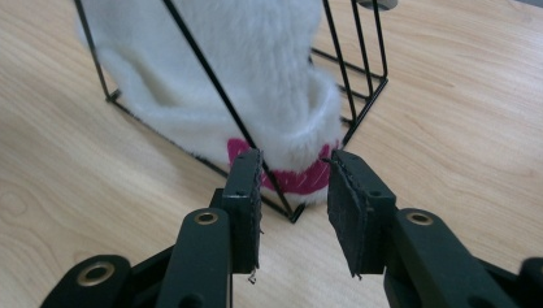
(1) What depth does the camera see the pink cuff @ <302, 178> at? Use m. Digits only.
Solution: 0.162
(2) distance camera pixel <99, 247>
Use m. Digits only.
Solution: 0.178
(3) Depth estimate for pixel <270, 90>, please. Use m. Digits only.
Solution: 0.138
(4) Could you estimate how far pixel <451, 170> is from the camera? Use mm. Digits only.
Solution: 208
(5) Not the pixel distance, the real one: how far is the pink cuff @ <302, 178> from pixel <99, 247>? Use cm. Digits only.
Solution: 13.6
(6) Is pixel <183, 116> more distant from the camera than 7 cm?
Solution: Yes
